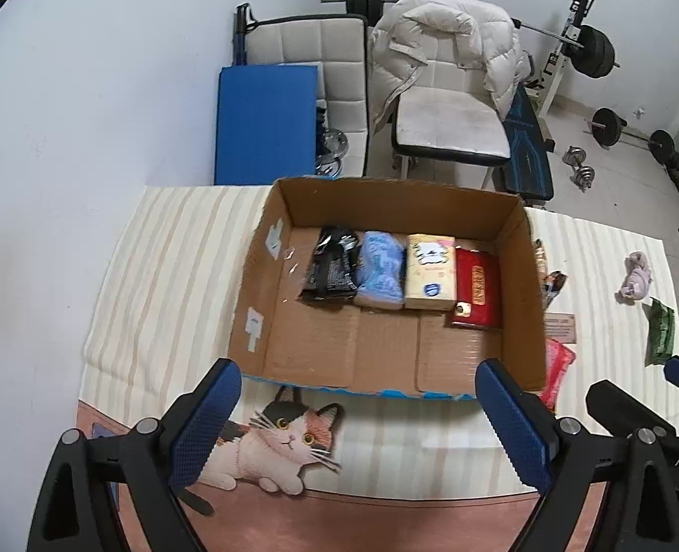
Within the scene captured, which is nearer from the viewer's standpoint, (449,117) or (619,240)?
(619,240)

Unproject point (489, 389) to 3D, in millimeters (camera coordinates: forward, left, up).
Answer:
(97, -53, -41)

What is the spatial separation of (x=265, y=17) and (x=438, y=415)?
1305 mm

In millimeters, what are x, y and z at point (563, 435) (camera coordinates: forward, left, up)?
(59, -60, -44)

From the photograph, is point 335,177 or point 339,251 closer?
point 335,177

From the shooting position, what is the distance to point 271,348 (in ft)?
1.34

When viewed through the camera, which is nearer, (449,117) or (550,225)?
(550,225)

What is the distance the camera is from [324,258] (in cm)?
42.5

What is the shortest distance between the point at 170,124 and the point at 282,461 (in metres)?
0.72

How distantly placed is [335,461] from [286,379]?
0.417 ft

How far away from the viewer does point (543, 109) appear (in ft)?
4.84

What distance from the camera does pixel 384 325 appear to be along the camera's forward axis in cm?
41.2

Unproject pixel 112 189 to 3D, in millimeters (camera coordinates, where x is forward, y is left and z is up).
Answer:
(474, 449, 166)

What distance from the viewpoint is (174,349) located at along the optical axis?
426 millimetres

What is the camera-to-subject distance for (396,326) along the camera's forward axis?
410 mm

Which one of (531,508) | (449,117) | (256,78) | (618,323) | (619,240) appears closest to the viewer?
(531,508)

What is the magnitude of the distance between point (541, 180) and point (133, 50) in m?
1.64

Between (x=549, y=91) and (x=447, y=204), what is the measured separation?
5.997 feet

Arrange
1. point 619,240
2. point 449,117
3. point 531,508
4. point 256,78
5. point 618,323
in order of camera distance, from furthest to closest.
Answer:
point 449,117 > point 256,78 > point 619,240 > point 618,323 > point 531,508

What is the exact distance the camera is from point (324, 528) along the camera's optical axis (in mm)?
311

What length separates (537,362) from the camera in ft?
0.93

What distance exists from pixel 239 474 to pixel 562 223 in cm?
67.1

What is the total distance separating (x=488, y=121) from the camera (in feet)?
3.24
